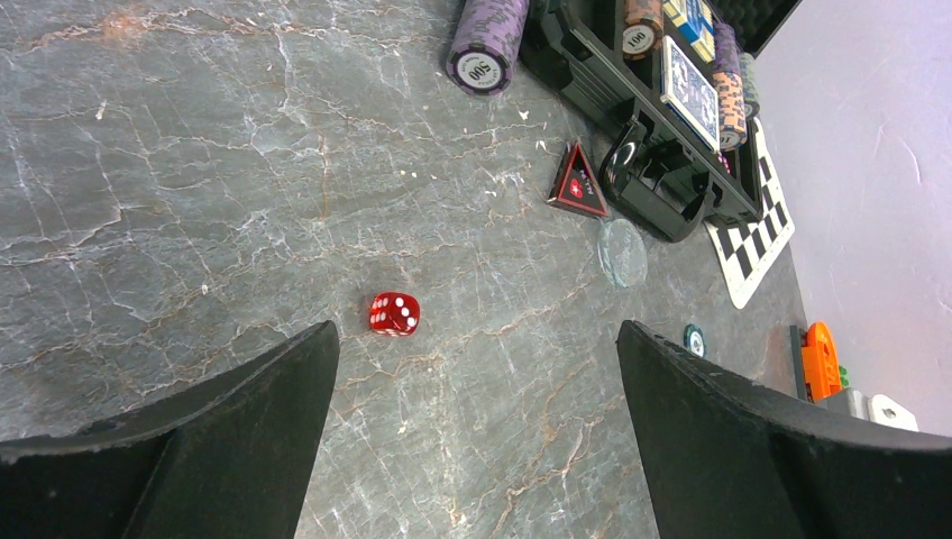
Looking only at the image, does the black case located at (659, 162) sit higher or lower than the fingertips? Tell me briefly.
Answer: The black case located at (659, 162) is higher in the image.
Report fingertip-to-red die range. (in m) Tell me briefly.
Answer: Estimated at 0.081 m.
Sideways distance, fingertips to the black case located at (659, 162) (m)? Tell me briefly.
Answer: Approximately 0.152 m right.
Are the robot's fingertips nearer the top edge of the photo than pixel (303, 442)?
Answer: Yes.
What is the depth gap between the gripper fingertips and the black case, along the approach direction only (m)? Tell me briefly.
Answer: Approx. 0.249 m.
